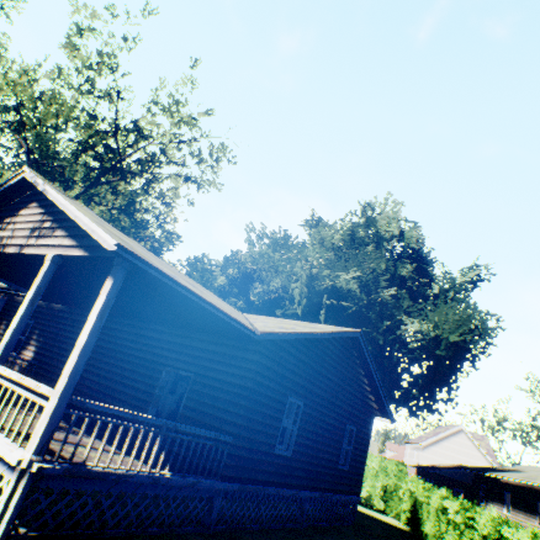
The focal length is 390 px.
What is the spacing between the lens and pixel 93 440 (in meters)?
6.73

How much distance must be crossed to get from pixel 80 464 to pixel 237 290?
32.9 metres

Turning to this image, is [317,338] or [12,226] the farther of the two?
[317,338]

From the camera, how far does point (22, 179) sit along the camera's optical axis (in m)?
10.2

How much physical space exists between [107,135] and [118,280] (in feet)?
72.5

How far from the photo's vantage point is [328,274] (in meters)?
36.6

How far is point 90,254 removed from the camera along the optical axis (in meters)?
7.59

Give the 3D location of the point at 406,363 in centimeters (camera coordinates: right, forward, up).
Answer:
(1445, 4324, -993)

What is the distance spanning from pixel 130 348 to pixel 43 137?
56.8 feet

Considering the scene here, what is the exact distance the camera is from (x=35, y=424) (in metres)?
9.05

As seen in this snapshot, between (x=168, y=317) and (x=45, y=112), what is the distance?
18933mm

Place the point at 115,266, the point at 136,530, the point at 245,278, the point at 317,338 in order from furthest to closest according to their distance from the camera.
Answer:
the point at 245,278 > the point at 317,338 > the point at 136,530 > the point at 115,266

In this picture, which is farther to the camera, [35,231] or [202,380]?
[202,380]

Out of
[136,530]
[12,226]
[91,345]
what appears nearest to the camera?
[91,345]

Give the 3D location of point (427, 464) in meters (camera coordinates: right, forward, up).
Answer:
(23.04, 60.42, -28.63)

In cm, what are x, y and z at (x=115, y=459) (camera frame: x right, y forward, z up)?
(-331, 839, -403)

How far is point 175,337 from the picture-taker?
12.4 m

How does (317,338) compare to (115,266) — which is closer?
(115,266)

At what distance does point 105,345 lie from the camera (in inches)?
550

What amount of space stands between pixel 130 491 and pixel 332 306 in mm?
28067

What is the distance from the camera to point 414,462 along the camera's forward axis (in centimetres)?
6240

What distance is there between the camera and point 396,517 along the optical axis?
23435 mm

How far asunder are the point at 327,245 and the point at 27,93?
29929 mm
